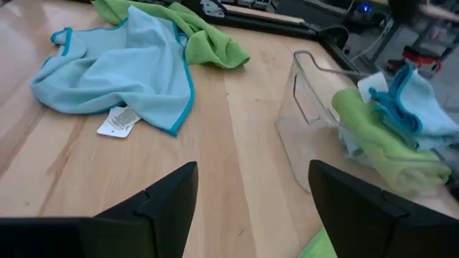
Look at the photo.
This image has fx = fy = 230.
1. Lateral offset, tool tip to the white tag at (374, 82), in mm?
Relative to the jaws, the side-to-side position of the white tag at (374, 82) is 201 millimetres right.
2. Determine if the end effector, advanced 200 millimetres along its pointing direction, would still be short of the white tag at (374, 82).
Yes.
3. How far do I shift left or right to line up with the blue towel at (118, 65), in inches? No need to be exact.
To be in line with the blue towel at (118, 65), the fingertips should slide 7 inches left.
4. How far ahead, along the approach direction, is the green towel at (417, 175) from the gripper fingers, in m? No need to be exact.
The along-axis distance from the fingertips to the green towel at (417, 175) works out to 0.14 metres.
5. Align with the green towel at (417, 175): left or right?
The lateral correction needed for the green towel at (417, 175) is to the right.
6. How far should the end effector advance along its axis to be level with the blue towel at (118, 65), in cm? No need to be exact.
The blue towel at (118, 65) lies ahead of the gripper tips, along the gripper axis, by 27 centimetres.
